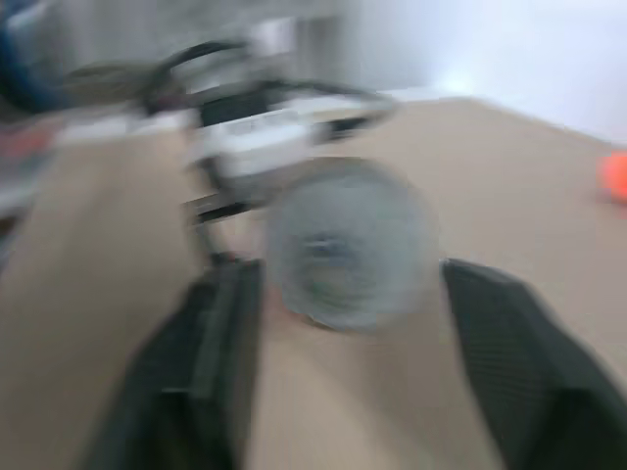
<question>Estimate the camera's range to the point at (218,208). Measure in cm. Digits only.</question>
<answer>22.8</answer>
<question>what depth is the point at (252,159) at
Measure in cm. Digits only.</question>
<answer>17.9</answer>
<question>What distance separates the point at (523,315) from the camera in cm? Digits only.</question>
<answer>6.9</answer>
<question>i need the depth for the point at (182,76)
Measure in cm. Digits only.</question>
<answer>22.2</answer>
<question>Distance, the point at (199,107) to the point at (457,289) in cm? Digits only.</question>
<answer>18.8</answer>
<question>What's the depth to the point at (199,107) in cm? Digits only.</question>
<answer>22.5</answer>
